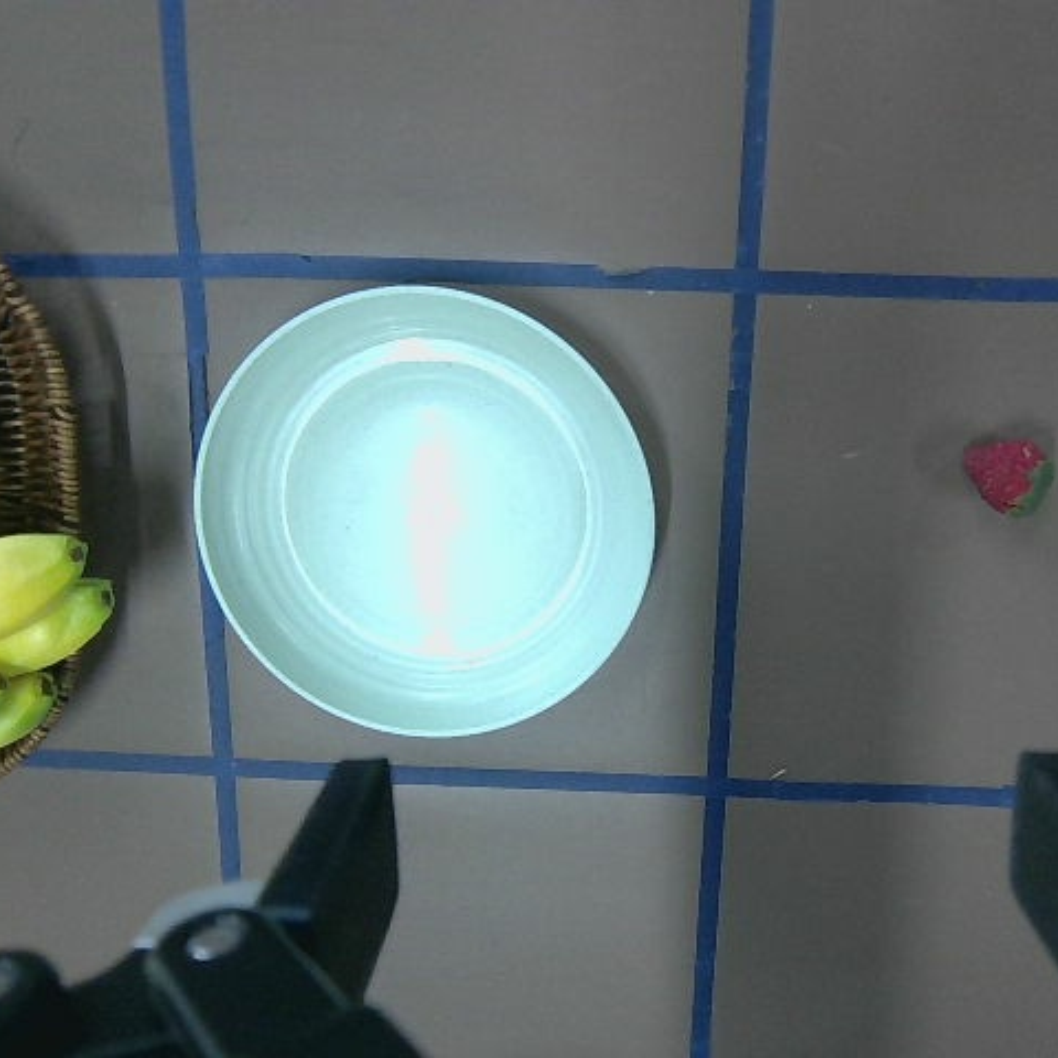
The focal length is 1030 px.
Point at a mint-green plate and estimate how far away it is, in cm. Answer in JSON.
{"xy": [426, 505], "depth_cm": 45.8}
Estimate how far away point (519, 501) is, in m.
0.457
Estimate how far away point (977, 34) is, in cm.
41.6
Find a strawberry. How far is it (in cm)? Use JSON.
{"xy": [1010, 472], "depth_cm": 43.0}
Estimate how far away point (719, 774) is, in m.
0.494
